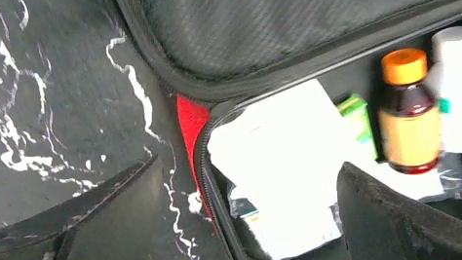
To center on the white bottle, the arm must translate right.
Relative to the camera, the small green box at (x=353, y=110) sits at a depth of 29.8 cm.
Taken left-right from the claw, the small green box at (x=353, y=110) is located 7.9 cm to the right.
Projected onto the approach axis, the distance from the fingertips to the white bottle comes to 13.3 cm.
